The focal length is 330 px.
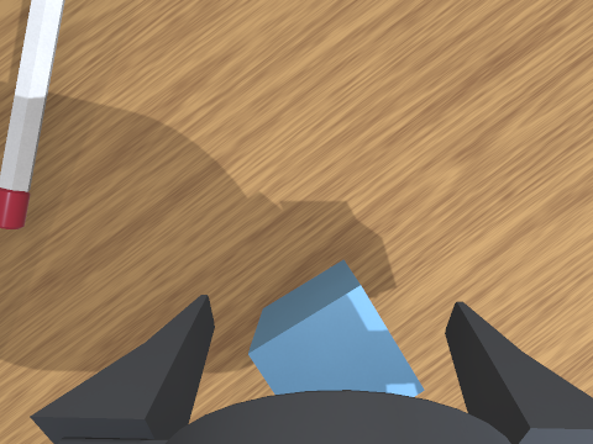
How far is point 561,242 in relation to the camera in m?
0.133

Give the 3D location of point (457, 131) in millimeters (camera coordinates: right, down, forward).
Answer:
(65, -37, 130)

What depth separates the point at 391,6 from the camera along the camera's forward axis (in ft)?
0.415

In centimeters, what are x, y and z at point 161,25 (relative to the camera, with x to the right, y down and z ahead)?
(-5.1, -7.4, 12.9)

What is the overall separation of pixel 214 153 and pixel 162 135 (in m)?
0.021

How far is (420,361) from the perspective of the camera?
138 millimetres

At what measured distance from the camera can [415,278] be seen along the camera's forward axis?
0.135 m

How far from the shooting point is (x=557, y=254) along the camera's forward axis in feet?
0.438

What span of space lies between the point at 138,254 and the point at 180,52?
80 millimetres

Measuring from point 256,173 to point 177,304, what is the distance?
0.062 m

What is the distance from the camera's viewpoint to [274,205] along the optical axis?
0.134m

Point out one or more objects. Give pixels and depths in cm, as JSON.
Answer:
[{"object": "pencil", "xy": [27, 114], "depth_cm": 12.4}, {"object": "block", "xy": [329, 341], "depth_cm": 9.8}]

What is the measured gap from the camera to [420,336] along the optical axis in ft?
0.450

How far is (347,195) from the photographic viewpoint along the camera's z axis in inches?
5.23

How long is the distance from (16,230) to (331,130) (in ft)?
0.420
